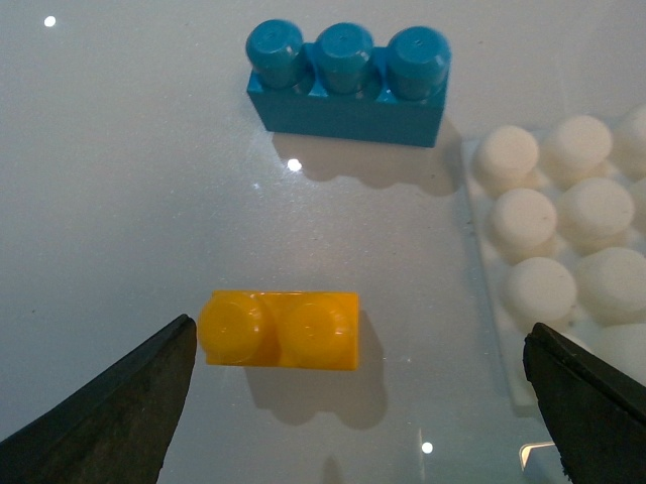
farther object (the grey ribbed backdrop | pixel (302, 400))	no grey ribbed backdrop in this image
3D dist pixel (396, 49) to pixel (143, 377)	0.154m
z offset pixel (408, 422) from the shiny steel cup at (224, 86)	not in this picture
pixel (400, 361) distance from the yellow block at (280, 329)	0.072m
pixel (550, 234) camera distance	0.173m
